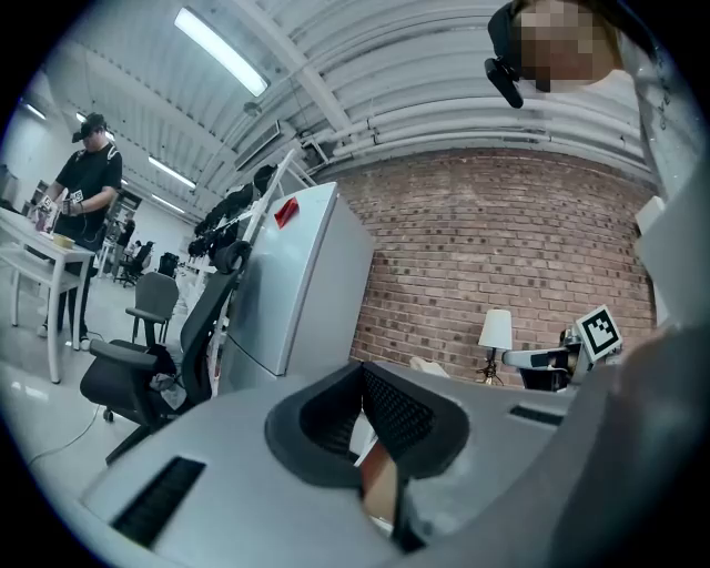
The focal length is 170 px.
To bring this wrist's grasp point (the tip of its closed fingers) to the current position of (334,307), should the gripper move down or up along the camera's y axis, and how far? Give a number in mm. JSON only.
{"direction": "down", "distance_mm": 71}

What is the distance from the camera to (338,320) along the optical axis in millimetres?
848

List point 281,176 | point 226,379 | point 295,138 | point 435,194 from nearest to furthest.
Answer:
point 226,379 → point 281,176 → point 435,194 → point 295,138

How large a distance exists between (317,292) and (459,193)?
3.848 ft

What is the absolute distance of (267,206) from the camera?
98.1 cm

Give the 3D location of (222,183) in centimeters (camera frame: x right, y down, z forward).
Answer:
(-278.4, -204.3, 260.8)

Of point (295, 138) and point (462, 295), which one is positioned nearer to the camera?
point (462, 295)

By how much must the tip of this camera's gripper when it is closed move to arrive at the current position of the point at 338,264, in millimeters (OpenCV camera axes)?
(-96, -138, 685)

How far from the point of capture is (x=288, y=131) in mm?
1409

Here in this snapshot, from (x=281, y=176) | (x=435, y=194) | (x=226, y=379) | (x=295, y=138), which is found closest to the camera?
(x=226, y=379)

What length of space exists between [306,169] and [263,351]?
6.824 ft

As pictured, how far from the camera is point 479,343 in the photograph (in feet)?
2.135

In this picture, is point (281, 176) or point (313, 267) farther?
point (281, 176)

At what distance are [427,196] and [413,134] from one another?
59.8 centimetres

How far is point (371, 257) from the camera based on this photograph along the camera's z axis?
3.611 feet

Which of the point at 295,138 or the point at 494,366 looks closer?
the point at 494,366

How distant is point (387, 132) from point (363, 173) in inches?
18.38

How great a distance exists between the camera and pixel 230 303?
828 mm

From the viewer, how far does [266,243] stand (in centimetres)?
79.4

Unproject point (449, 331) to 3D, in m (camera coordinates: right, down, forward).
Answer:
(0.505, 0.268, 0.830)

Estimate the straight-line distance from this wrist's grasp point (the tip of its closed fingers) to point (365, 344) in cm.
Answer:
98.6

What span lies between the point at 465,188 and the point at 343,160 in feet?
4.799

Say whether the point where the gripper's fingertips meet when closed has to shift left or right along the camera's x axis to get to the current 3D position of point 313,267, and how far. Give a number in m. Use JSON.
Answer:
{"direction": "left", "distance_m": 0.183}

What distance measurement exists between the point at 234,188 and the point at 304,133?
1.163m

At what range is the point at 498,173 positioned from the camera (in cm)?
89.6

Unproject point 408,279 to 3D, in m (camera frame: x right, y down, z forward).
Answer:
(0.323, -0.021, 1.026)

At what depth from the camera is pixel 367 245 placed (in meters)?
1.036
